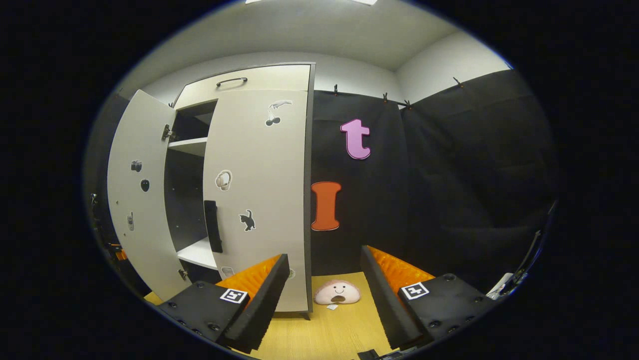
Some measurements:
### What's the camera-distance offset of the surface at (362, 85) beyond the surface at (209, 212)?
A. 1065 mm B. 4426 mm C. 2172 mm D. 9021 mm
A

### How far is the surface at (334, 200) from where the picture was taken?
A. 418 mm B. 871 mm
B

### If I'm looking through this camera, how far away is the surface at (216, 188)?
A. 564 mm B. 360 mm
B

### How long would a straight line from the surface at (209, 212) to the surface at (362, 85) be?
A. 1848 mm B. 7345 mm C. 3684 mm D. 14645 mm
A

### camera to the surface at (200, 98) distance pls
A. 359 mm B. 215 mm
A

### What distance is there between the surface at (216, 188) and the surface at (307, 151)?
A. 1113 mm B. 266 mm C. 429 mm D. 691 mm
B

### How far is the surface at (200, 98) to the surface at (334, 200)?
A. 537 mm B. 836 mm
B

### Find the depth of the surface at (271, 185).
A. 1237 mm B. 378 mm C. 684 mm
B

